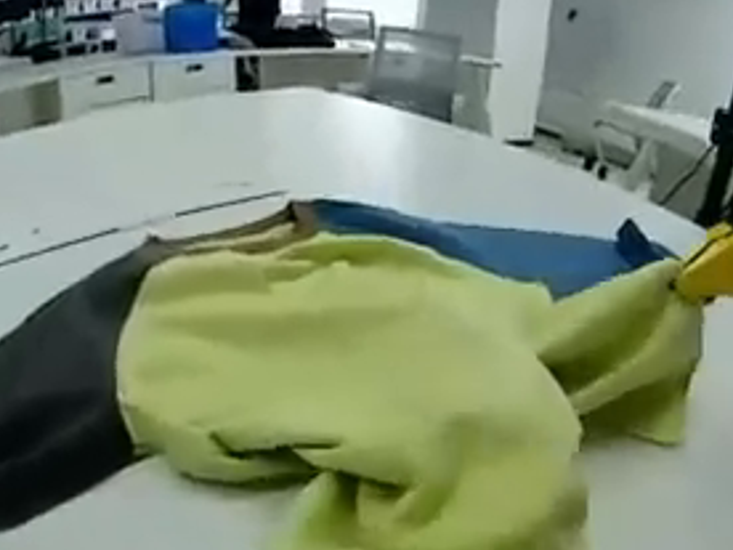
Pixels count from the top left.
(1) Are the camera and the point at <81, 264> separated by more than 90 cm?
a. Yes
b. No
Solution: b.
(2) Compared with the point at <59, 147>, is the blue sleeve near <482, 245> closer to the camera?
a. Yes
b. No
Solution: a.
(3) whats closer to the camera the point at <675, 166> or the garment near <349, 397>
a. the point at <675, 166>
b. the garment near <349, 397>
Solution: b.
